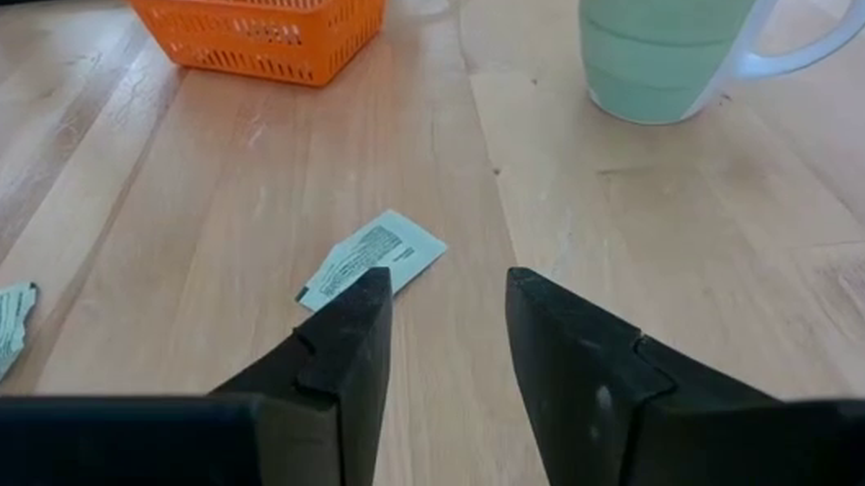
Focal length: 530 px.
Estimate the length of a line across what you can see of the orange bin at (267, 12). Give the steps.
True size ~ 16.1 cm
Edge pixels: (129, 3), (382, 13)
Size in the image = sqrt((382 - 129)**2 + (13 - 3)**2) = 253 px
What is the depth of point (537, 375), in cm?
8.8
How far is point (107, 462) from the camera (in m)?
0.036
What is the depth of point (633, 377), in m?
0.062
